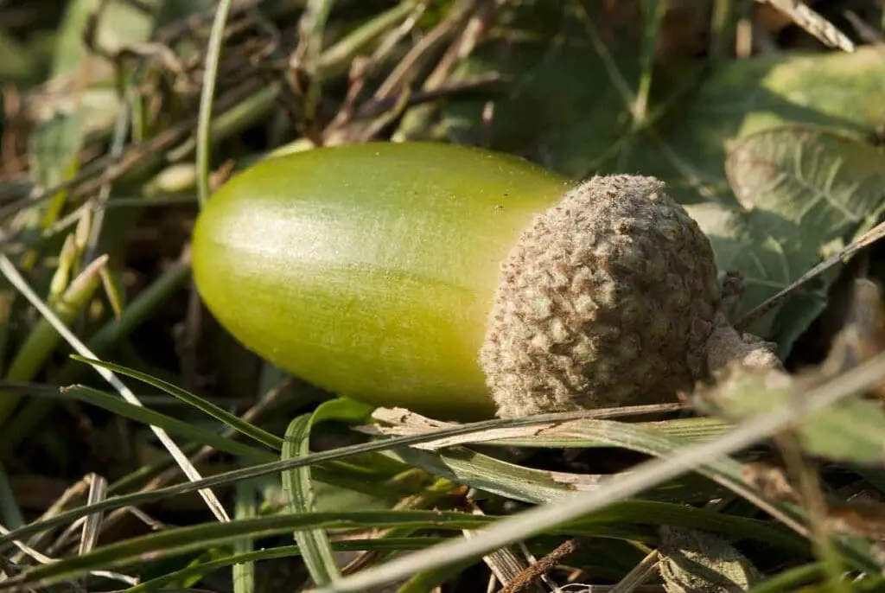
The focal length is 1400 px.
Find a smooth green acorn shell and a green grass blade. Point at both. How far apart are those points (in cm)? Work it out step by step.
Smooth green acorn shell: at (371, 264), depth ≈ 8.6 cm
Green grass blade: at (193, 401), depth ≈ 8.3 cm
Offset across the image ≈ 1.3 cm
Depth offset = 8.6 − 8.3 = 0.3 cm
Distance = √(offset across the image² + depth offset²) = √(1.3² + 0.3²) = 1.3 cm
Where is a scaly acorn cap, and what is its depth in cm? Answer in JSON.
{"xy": [601, 302], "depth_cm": 7.9}
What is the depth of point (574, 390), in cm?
8.1
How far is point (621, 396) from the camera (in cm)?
8.1
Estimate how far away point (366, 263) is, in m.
0.09
